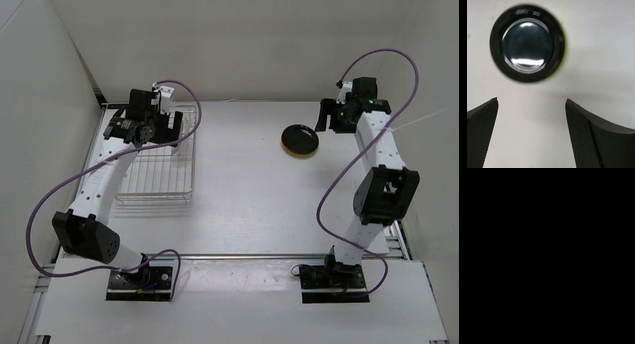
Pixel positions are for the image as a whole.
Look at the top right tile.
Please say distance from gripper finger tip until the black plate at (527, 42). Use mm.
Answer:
162
